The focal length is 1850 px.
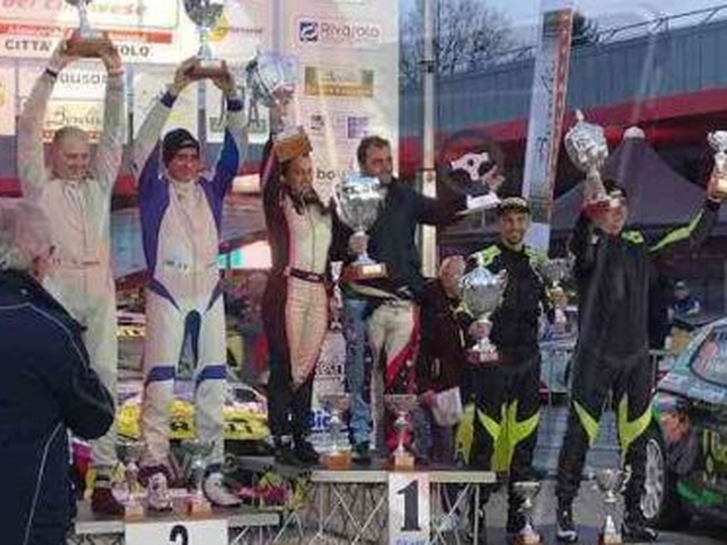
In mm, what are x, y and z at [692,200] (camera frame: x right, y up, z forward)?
(4472, 982, 25265)

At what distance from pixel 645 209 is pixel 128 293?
9374 millimetres

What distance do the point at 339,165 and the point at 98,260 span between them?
834 cm

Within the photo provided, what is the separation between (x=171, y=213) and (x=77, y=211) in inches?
23.8

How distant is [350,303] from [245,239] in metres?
6.35

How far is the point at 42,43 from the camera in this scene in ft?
56.0

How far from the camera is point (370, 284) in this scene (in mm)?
10692

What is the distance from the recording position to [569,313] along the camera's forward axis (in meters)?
11.5

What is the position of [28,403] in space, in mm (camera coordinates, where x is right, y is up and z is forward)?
(-932, -364, 5114)

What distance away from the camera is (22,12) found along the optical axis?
16.9 metres

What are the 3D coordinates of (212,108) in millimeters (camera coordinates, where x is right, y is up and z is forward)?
(-1514, 1640, 18455)

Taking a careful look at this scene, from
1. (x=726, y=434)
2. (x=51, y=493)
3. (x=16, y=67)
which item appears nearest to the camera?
(x=51, y=493)

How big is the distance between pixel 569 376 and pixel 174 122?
303 inches

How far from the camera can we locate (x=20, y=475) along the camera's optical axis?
16.6 feet

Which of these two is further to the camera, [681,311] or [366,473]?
[681,311]

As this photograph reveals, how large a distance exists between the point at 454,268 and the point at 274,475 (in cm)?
161

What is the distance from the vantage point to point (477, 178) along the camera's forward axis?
12.1 m

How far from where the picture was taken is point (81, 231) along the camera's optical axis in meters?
10.00

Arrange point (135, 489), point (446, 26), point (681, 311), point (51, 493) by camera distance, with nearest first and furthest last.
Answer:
point (51, 493) → point (135, 489) → point (681, 311) → point (446, 26)

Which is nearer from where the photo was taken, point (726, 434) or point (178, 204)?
point (178, 204)

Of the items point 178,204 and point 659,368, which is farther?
point 659,368

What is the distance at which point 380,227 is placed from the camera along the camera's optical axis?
10.8 metres

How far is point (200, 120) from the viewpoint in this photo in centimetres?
1806
